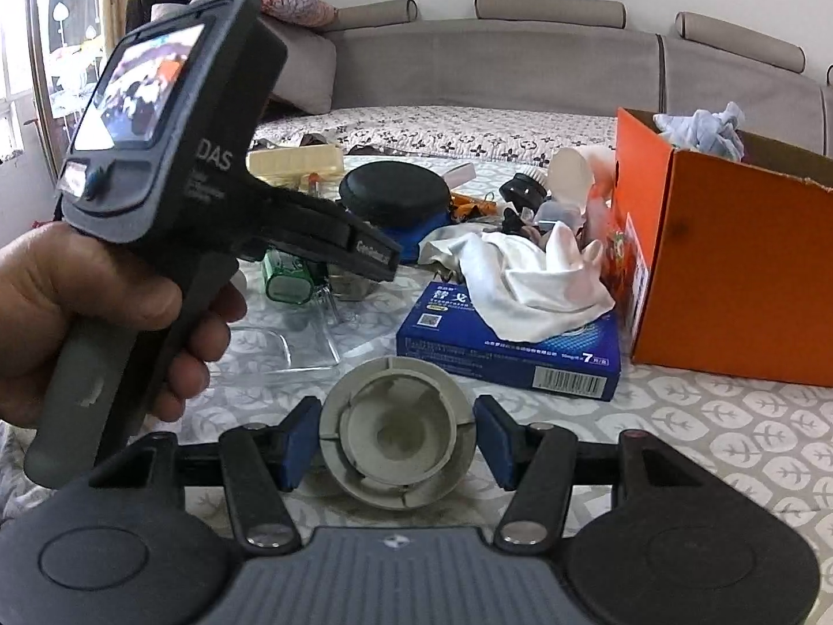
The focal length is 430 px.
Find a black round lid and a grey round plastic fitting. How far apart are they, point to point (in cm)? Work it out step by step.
Black round lid: at (394, 194), depth ≈ 22.2 cm
Grey round plastic fitting: at (397, 426), depth ≈ 11.2 cm
Difference in the image plane ≈ 9.2 cm
Depth difference = 22.2 − 11.2 = 11.0 cm
Total distance = √(difference in the image plane² + depth difference²) = √(9.2² + 11.0²) = 14.3 cm
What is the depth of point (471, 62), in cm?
110.8
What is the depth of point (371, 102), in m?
1.28
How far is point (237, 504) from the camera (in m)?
0.06
